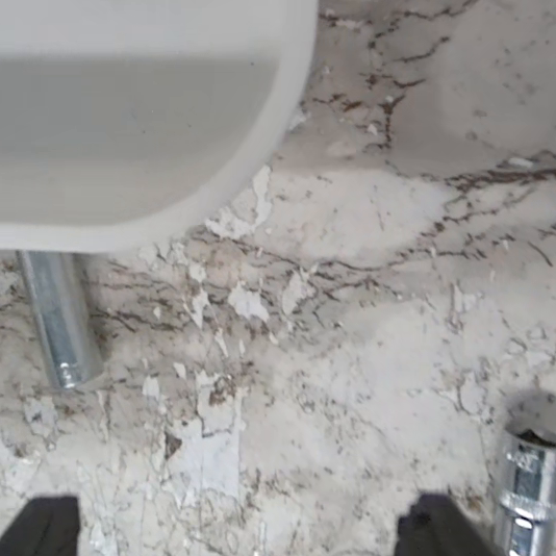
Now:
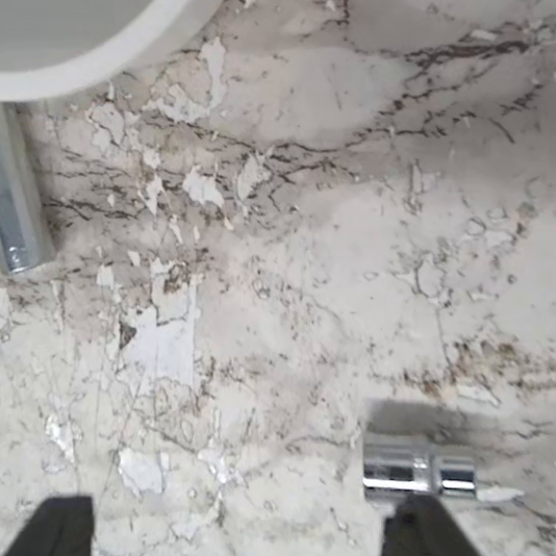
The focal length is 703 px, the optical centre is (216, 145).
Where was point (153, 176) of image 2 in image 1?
[199, 290]
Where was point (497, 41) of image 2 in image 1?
[534, 168]
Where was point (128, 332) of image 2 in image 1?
[174, 443]
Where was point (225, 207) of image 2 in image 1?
[270, 322]
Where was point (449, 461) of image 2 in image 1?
out of view
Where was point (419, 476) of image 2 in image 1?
out of view
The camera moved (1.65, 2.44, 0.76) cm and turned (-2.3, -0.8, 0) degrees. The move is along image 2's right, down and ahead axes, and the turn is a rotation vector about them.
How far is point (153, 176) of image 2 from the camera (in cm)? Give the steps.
Same point in image 1: (199, 290)
Lens distortion: small, but non-square pixels can throw off triangulation
Depth by eye ≈ 21.0 cm
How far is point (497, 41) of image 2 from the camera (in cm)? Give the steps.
Same point in image 1: (534, 168)
Lens distortion: small, but non-square pixels can throw off triangulation
Depth by eye ≈ 18.9 cm
